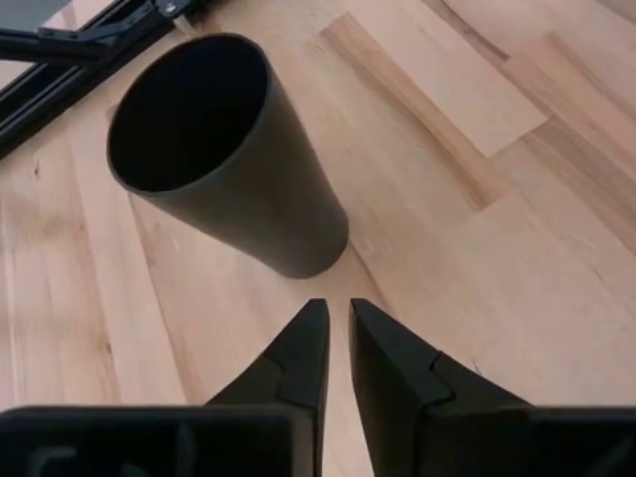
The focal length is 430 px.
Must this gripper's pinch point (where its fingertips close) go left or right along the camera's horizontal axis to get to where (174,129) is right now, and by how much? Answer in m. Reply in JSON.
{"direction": "left", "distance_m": 0.074}

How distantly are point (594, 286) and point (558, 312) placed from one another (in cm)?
2.1

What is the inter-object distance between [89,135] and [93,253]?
135 mm

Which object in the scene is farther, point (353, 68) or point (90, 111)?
point (90, 111)

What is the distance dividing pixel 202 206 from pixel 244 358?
131 mm

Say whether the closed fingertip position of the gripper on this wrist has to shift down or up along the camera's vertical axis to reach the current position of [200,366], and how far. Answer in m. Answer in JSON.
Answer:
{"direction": "down", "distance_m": 0.062}

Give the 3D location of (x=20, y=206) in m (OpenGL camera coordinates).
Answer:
(-0.290, 0.032, -0.401)

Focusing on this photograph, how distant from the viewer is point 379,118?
29.6 cm

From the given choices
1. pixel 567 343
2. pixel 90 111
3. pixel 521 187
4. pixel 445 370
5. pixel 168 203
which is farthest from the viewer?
pixel 90 111

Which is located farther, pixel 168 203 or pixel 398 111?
pixel 398 111

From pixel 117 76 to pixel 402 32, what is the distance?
287 mm

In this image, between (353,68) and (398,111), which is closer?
(398,111)

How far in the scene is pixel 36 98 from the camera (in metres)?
0.43

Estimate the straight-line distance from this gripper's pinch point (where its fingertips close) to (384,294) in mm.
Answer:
142

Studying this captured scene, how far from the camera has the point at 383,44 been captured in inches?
12.62

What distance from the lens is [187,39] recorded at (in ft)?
1.33

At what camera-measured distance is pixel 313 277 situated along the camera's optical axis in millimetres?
266

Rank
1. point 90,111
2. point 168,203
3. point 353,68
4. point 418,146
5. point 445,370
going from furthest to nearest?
point 90,111 → point 353,68 → point 418,146 → point 168,203 → point 445,370

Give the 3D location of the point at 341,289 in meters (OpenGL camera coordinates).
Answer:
(0.014, -0.031, -0.257)

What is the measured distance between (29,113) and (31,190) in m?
0.09

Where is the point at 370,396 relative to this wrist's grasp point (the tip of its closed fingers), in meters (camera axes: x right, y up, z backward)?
(0.005, -0.013, 0.023)

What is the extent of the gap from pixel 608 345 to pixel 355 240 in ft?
0.45

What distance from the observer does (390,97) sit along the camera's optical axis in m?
0.30

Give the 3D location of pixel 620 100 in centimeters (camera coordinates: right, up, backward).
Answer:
(17.0, 7.8, -24.5)

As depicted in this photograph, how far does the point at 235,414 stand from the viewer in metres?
0.03

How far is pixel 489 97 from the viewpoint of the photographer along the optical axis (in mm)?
273

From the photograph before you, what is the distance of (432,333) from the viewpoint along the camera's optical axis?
0.756 ft
